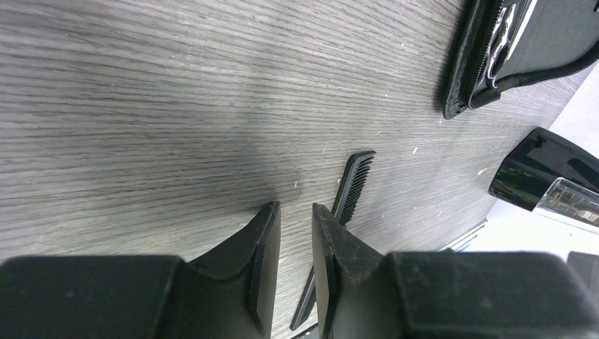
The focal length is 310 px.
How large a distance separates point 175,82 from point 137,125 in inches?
0.66

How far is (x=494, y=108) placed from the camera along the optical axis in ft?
0.956

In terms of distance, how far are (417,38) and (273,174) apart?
9.9 cm

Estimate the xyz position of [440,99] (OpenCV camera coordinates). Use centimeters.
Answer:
(9.6, -4.8, 20.6)

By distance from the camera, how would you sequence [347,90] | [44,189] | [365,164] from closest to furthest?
[44,189] → [347,90] → [365,164]

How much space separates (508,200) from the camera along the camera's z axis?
486 millimetres

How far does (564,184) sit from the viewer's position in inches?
16.48

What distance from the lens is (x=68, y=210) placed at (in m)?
0.089

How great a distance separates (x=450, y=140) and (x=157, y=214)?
0.238 meters

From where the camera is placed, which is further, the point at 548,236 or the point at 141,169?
the point at 548,236

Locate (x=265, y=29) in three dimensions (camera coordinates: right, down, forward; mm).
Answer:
(-11, -45, 98)

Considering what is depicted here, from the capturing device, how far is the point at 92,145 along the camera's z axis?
8.3 centimetres

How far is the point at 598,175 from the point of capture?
42.4 cm

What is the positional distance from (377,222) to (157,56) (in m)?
0.212

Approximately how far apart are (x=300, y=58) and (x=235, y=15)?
0.031 metres

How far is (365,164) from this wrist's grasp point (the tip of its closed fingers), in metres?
0.060

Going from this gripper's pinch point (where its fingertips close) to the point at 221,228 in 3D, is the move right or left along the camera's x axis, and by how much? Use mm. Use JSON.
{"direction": "left", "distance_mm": 31}

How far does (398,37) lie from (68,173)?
5.50 inches

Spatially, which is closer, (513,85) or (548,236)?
(513,85)

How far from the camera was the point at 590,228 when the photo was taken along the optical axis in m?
0.430

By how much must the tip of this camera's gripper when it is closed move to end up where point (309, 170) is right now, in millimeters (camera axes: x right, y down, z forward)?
(8, -18, 4)

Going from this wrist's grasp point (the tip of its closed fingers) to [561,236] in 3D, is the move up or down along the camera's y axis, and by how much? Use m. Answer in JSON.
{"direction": "down", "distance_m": 0.112}

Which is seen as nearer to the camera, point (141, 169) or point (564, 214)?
point (141, 169)

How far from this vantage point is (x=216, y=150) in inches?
4.37

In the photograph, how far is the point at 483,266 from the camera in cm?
3.3

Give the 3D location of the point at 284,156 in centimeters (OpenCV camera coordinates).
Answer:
(-0.7, -0.6, 13.6)

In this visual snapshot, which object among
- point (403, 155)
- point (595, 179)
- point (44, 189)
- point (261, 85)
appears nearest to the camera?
point (44, 189)
